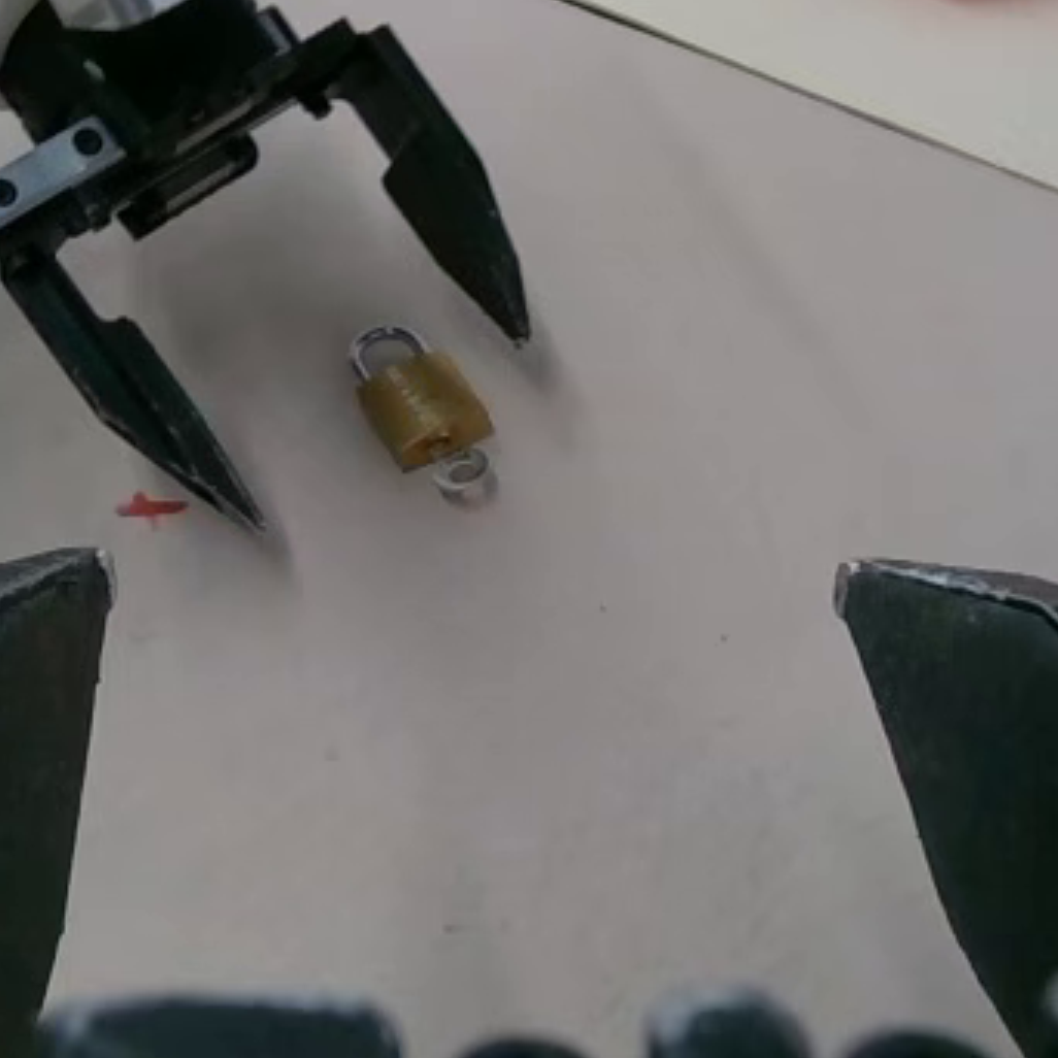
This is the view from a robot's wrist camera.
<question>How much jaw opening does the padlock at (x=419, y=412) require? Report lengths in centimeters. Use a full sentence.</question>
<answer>The width across the padlock at (x=419, y=412) works out to 2.3 cm.</answer>
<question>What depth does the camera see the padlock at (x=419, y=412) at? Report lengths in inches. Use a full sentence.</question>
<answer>The camera sees the padlock at (x=419, y=412) at a depth of 10.6 in.</answer>
